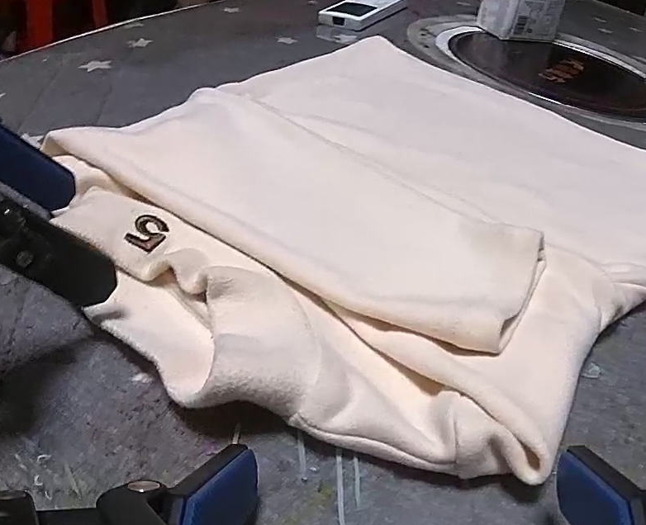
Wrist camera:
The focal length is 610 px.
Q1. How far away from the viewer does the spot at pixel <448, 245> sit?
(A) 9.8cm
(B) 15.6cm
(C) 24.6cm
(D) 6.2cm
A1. (C) 24.6cm

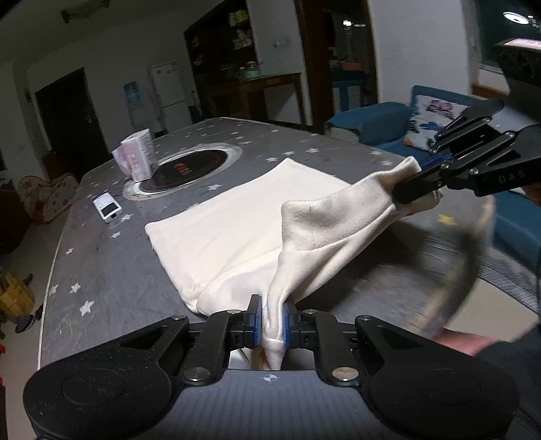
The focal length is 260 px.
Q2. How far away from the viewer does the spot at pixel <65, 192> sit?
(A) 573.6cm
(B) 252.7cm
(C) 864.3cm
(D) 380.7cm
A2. (B) 252.7cm

